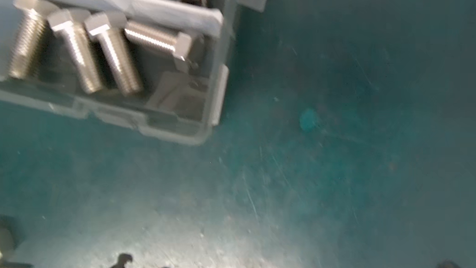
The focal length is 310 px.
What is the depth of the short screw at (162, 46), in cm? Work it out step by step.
Real size ≈ 5.0 cm
Edges: (129, 40), (203, 55)
Size in the image = √((203 - 129)² + (55 - 40)²) = 76 px
Depth = focal length × real size / size in the image = 310 × 5.0 / 76 = 20.4 cm
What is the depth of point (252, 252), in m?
0.22
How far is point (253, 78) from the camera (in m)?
0.22
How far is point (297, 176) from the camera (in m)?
0.22
